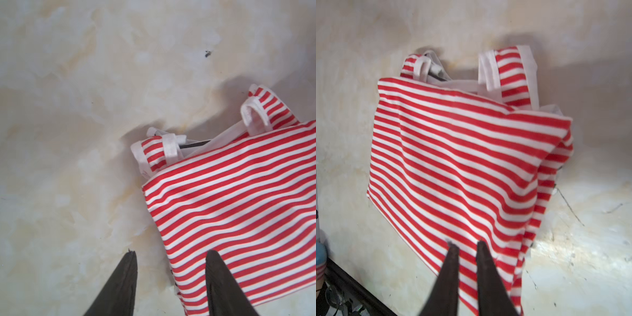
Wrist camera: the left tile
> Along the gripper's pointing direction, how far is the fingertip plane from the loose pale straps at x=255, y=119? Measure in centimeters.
About 14.2 centimeters.
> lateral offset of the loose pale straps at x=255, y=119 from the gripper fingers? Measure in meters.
Right 0.100 meters.
